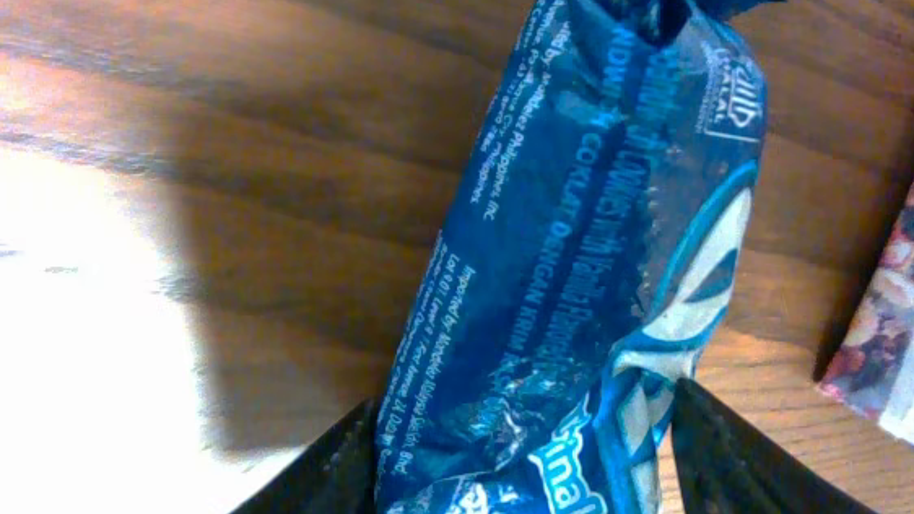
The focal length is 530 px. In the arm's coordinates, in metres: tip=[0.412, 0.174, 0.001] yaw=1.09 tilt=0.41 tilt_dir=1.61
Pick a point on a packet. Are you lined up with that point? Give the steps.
Packet: at (573, 300)
Spot straight below the gripper: (514, 435)
Error right in the image ≈ 0.000 m
Error up in the image ≈ 0.033 m
Image right, in the arm's axes = (cos(yaw), sin(yaw)) = (cos(1.09), sin(1.09)) = (0.462, 0.887)
Image up, in the arm's axes = (-sin(yaw), cos(yaw)) = (-0.887, 0.462)
Move = error right · image right + error up · image up = 0.000 · (0.462, 0.887) + 0.033 · (-0.887, 0.462) = (-0.029, 0.015) m
Target = tip + move = (0.412, 0.174) + (-0.029, 0.015) = (0.383, 0.189) m
Length of the move = √((-0.029)² + 0.015²) = 0.033 m
Lined up (within 0.02 m)? 0.033 ≥ 0.02, so no
